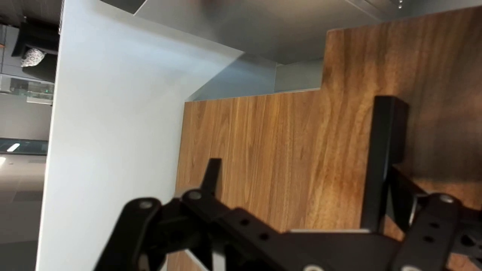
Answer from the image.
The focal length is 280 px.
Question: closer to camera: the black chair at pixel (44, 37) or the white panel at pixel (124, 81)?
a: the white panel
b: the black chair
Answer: a

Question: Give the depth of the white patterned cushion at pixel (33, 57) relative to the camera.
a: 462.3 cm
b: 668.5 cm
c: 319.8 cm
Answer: a

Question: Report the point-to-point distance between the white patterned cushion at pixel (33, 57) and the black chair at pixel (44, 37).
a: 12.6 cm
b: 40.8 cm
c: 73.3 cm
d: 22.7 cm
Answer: b

